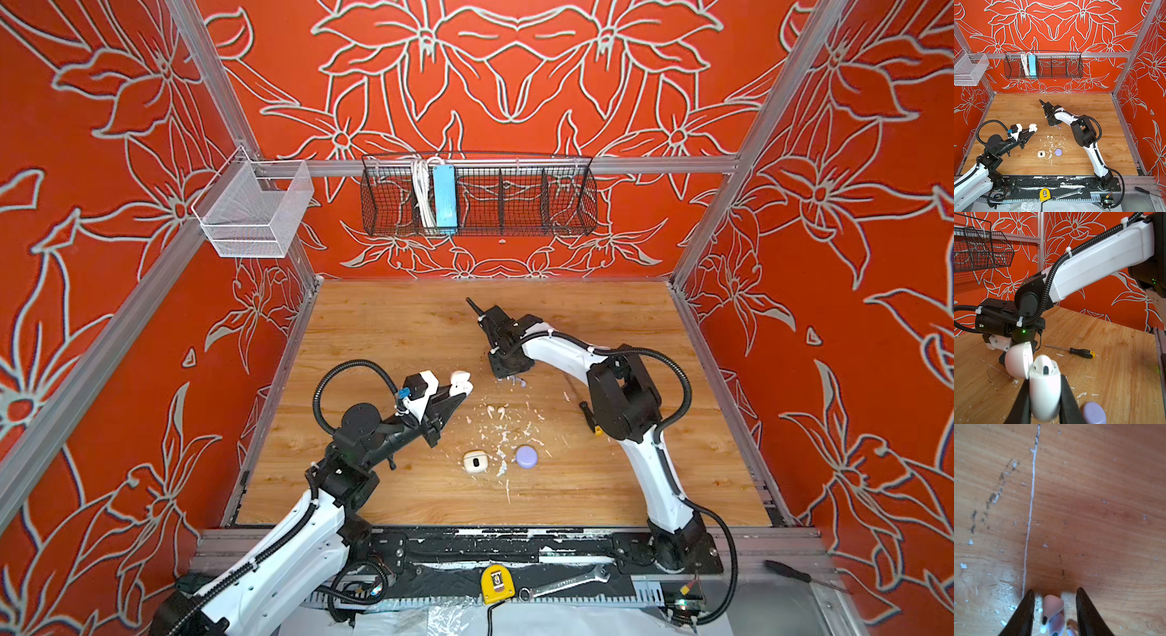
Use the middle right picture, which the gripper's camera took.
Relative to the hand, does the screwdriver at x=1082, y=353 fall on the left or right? right
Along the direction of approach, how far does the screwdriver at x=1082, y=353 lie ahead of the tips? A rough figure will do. 10 in
